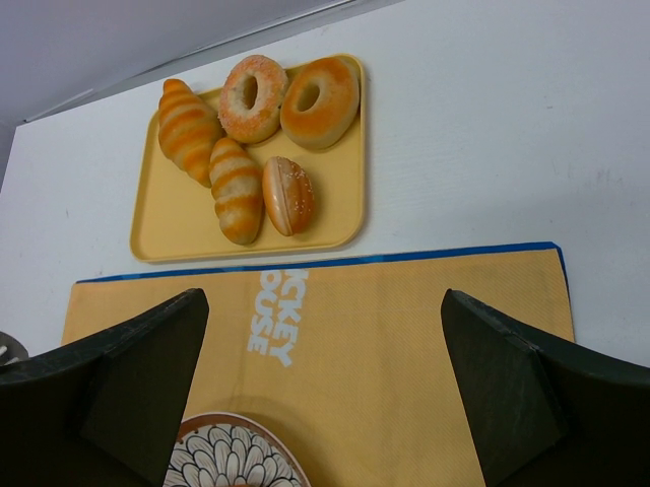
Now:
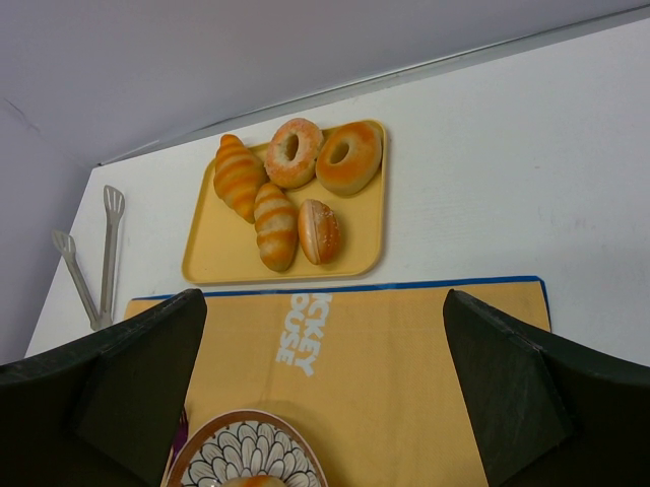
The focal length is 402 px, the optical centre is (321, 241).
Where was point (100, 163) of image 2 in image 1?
[25, 120]
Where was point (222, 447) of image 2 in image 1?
[193, 452]
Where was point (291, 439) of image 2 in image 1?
[271, 445]
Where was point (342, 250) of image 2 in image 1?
[318, 216]
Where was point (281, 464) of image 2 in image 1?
[261, 469]
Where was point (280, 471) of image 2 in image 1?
[261, 476]
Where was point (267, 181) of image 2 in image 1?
[223, 135]
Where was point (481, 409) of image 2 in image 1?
on the gripper
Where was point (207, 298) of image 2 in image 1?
[164, 279]
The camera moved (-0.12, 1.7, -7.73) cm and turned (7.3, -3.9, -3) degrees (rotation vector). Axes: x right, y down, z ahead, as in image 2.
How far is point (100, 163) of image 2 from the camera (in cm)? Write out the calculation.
Same point in image 1: (25, 120)
Lens distortion: small
Without the rotation = (25, 120) rotated by (-7.3, 3.9, 3) degrees = (78, 165)
Parallax in x = 78 - 100 = -22 px
Pixels from centre = 78 - 321 = -243 px
Depth = (focal length · move right - pixels from centre · move ahead) / parallax = (402 · (-0.12) - (-243) · (-7.73)) / (-22) = (-48.24 - 1878.39) / (-22) = -1926.63 / (-22) = 87.6 cm
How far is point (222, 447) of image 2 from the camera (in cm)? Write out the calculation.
Same point in image 1: (193, 452)
Lens distortion: small
Without the rotation = (193, 452) rotated by (-7.3, 3.9, 3) degrees = (201, 510)
Parallax in y = 510 - 447 = 63 px
Pixels from centre = 510 - 241 = 269 px
Depth = (focal length · move down - pixels from centre · move ahead) / parallax = (402 · 1.7 - 269 · (-7.73)) / 63 = (683.4 - (-2079.37)) / 63 = 2762.77 / 63 = 43.9 cm
